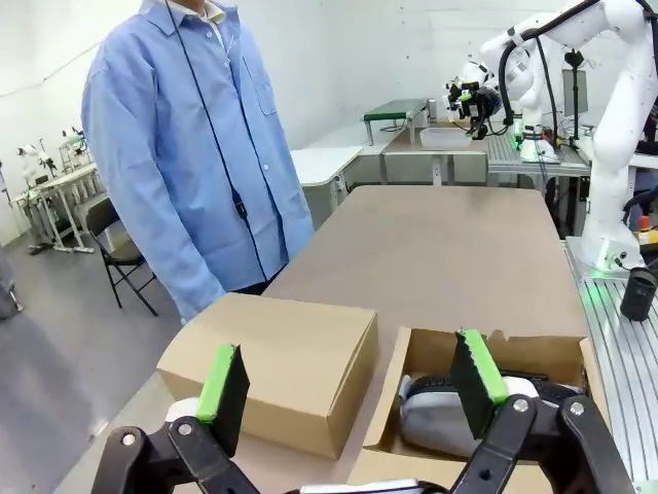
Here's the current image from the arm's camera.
What's the 3D distance the spot at pixel column 97, row 331 to the spot at pixel column 65, row 41, in m? Just the number. 3.81
For this image, determine the depth of the spot at pixel column 190, row 44. Use m. Just the number. 0.61
ok so the spot at pixel column 65, row 78 and the spot at pixel column 97, row 331, which one is further away from the camera in this shot spot at pixel column 65, row 78
